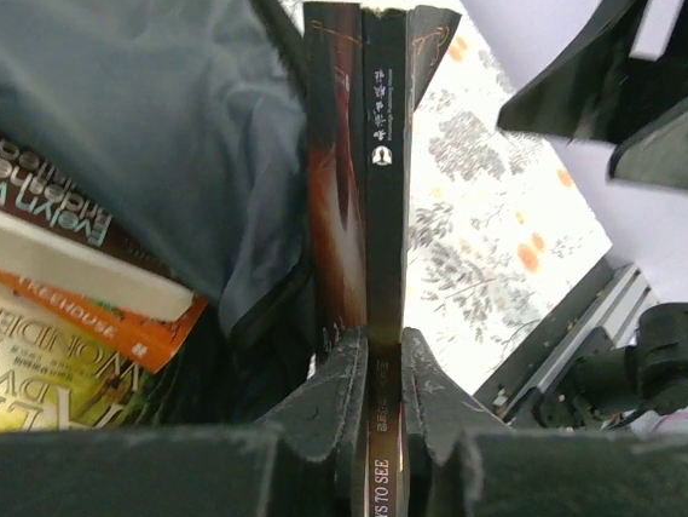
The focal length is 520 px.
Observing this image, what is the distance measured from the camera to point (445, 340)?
44.8 centimetres

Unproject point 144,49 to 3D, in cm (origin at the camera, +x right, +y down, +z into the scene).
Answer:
(-9.3, -9.8, 25.4)

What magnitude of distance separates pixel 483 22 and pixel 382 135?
2.613 feet

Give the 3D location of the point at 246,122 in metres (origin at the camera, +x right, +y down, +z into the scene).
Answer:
(-0.053, -0.074, 0.293)

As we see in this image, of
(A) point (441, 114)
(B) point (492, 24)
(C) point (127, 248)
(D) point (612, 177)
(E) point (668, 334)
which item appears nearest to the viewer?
(D) point (612, 177)

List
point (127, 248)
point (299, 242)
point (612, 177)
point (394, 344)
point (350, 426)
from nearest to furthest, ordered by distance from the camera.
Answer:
point (350, 426), point (394, 344), point (612, 177), point (127, 248), point (299, 242)

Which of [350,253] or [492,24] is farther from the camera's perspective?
[492,24]

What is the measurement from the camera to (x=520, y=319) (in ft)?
1.724

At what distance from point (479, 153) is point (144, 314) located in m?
0.481

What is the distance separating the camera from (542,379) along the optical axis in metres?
0.502

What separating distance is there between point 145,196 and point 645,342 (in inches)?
17.05

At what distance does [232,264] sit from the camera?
0.845 ft

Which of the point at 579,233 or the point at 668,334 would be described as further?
the point at 579,233

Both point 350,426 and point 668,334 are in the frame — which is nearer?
point 350,426

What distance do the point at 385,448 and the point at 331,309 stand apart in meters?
0.041

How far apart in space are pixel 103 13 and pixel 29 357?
153 millimetres

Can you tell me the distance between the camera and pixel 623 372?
0.474 meters

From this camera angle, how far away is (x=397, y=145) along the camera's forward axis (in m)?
0.104

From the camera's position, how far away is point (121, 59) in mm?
242

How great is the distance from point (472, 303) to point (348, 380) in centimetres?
41.0

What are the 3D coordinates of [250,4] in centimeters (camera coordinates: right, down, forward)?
(-5.2, -14.3, 30.3)

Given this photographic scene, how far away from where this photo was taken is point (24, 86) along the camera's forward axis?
0.207m

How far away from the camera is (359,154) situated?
0.108 meters
